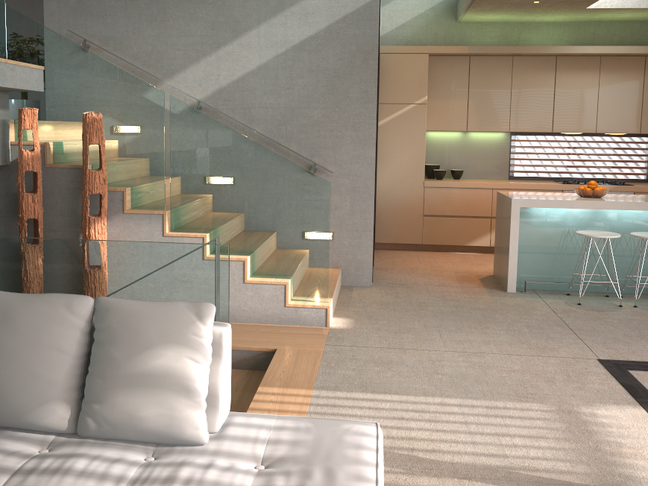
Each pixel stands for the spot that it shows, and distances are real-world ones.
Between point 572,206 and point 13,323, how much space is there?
5169mm

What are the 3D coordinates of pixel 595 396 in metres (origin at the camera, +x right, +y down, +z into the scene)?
(1.56, 0.88, 3.91)

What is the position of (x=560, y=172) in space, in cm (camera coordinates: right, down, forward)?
(316, -95, 888)

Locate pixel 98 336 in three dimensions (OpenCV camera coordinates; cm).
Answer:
(-82, 34, 241)

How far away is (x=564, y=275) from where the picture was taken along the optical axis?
6476 mm

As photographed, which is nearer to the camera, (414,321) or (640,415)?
(640,415)

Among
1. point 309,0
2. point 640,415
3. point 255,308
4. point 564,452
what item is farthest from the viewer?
point 309,0

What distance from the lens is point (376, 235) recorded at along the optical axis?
333 inches

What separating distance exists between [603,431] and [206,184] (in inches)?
126

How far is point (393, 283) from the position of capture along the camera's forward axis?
6643mm

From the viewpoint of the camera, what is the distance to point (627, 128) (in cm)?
820

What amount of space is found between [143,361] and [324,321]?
2862mm

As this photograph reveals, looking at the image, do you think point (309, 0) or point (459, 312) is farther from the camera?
point (309, 0)

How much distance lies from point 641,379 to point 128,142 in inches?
157

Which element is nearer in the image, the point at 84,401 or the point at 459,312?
the point at 84,401

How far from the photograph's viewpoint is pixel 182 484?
6.80ft

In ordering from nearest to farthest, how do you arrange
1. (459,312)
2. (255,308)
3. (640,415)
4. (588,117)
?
(640,415) < (255,308) < (459,312) < (588,117)

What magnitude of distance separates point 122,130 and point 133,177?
379 millimetres

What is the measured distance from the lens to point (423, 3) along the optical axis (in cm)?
852

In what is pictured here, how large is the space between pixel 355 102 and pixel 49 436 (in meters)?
4.50

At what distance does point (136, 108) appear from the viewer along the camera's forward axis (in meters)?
5.06

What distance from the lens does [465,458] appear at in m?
3.15

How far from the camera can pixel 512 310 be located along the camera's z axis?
574 cm
